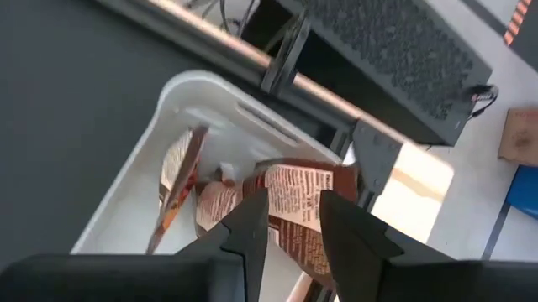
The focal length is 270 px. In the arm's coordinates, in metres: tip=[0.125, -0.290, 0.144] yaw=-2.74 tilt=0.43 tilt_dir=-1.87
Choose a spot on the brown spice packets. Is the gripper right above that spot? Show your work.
Brown spice packets: at (290, 197)
Spot straight below the gripper: (235, 167)
Error right in the image ≈ 0.025 m
Error up in the image ≈ -0.015 m
Image right, in the arm's axes = (cos(yaw), sin(yaw)) = (cos(-2.74), sin(-2.74)) = (-0.920, -0.391)
Image up, in the arm's axes = (-sin(yaw), cos(yaw)) = (0.391, -0.920)
Move = error right × image right + error up × image up = 0.025 × (-0.920, -0.391) + (-0.015) × (0.391, -0.920) = (-0.029, 0.004) m
New position = tip + move = (0.125, -0.290) + (-0.029, 0.004) = (0.096, -0.286) m
Length of the move = √((-0.029)² + 0.004²) = 0.029 m
Lined up (within 0.02 m)? 0.029 ≥ 0.02, so no
